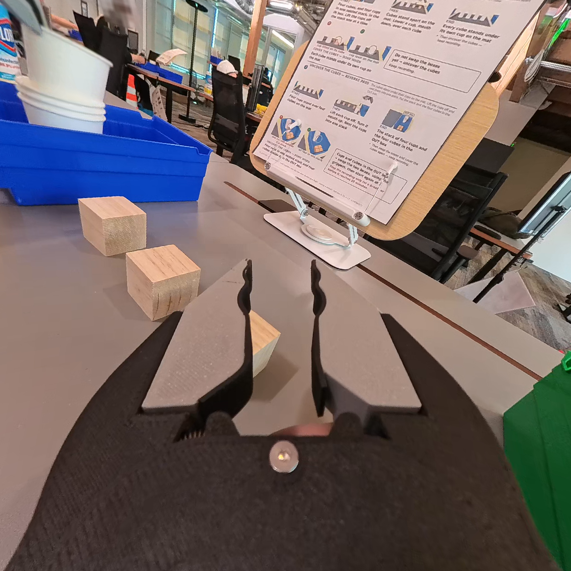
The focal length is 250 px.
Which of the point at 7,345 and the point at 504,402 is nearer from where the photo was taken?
the point at 7,345

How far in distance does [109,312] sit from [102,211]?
0.402 ft

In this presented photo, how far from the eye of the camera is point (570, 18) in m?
3.338

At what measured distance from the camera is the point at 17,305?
21.5 cm

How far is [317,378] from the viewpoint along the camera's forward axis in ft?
0.240

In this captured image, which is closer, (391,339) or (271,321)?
(391,339)

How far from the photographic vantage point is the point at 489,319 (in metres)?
0.511

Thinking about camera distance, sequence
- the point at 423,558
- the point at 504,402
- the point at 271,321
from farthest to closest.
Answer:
the point at 504,402 > the point at 271,321 > the point at 423,558

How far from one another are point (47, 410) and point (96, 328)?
2.88 inches

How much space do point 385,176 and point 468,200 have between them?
114.2cm

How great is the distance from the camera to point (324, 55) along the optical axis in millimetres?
415

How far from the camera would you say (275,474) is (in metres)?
0.047

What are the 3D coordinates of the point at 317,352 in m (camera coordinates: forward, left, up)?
(0.078, -0.010, -0.021)

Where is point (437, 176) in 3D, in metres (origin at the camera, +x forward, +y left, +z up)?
(0.352, -0.213, 0.153)

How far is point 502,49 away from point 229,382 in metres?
0.510

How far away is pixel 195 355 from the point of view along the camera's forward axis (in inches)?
2.97

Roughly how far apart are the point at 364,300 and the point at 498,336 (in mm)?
518

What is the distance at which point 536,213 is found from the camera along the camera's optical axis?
1.266 m

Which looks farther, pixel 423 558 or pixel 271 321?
pixel 271 321

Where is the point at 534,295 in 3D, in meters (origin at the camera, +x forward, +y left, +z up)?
(3.578, -3.531, -0.132)

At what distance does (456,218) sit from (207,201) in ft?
4.234

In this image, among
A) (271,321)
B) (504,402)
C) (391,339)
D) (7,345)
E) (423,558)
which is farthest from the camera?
(504,402)

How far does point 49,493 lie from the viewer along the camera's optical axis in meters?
0.048
